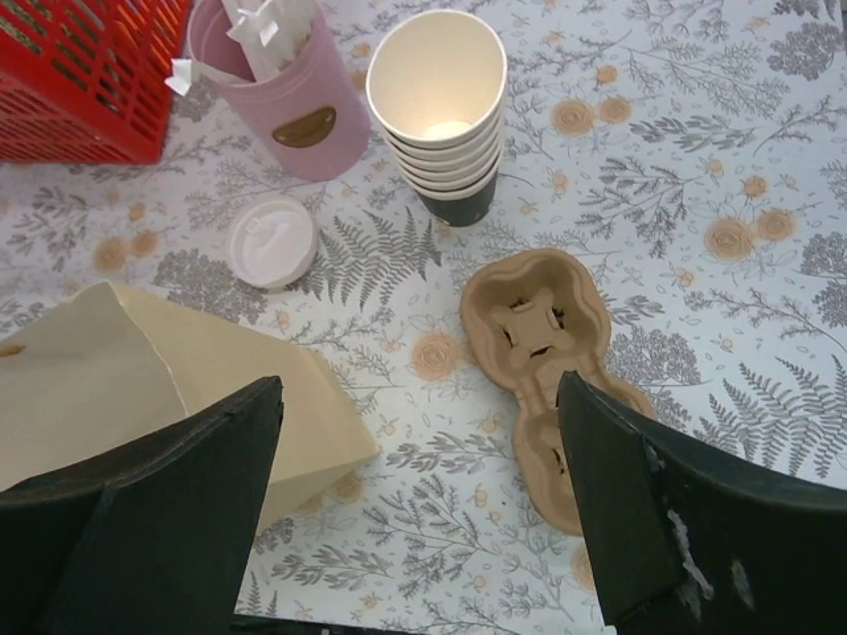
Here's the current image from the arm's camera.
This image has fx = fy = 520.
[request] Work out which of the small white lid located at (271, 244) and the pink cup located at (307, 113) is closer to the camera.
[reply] the pink cup
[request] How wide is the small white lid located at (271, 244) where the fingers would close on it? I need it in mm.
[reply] approximately 91 millimeters
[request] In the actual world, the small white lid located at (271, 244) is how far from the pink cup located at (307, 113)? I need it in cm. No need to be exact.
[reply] approximately 14 centimeters
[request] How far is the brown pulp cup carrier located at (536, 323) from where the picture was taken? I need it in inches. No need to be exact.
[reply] approximately 17 inches
